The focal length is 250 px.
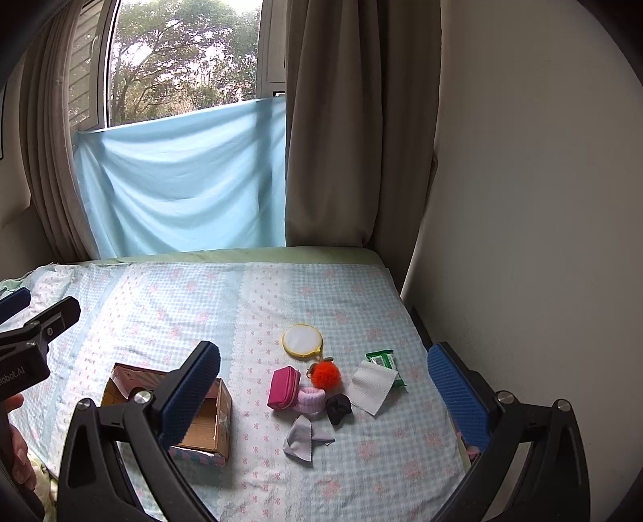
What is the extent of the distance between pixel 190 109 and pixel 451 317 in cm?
136.0

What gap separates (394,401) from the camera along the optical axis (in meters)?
0.521

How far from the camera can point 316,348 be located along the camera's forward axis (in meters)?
0.631

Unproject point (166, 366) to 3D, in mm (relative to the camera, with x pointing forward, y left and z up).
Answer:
(552, 435, -256)

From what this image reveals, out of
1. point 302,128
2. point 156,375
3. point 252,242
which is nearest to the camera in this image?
point 156,375

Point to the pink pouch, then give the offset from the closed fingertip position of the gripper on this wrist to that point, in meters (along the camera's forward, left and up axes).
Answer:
[283,388], offset (0.367, 0.086, -0.212)

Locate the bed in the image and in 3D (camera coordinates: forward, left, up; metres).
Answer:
[201,297], at (0.768, 0.414, -0.078)

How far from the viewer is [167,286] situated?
793 mm

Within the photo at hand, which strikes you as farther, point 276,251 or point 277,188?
point 277,188

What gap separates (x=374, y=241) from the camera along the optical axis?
1.053 metres

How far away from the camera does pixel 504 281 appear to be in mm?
510

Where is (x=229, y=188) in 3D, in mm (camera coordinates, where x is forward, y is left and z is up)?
(1048, 438, 405)

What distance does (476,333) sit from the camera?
617 mm

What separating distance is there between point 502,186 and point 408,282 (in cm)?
66.0

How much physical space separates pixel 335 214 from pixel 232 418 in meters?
0.783

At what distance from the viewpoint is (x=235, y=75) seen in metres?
0.754

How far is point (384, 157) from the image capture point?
0.829 metres

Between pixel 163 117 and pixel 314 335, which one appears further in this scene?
pixel 163 117

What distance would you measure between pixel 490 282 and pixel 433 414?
0.382 meters
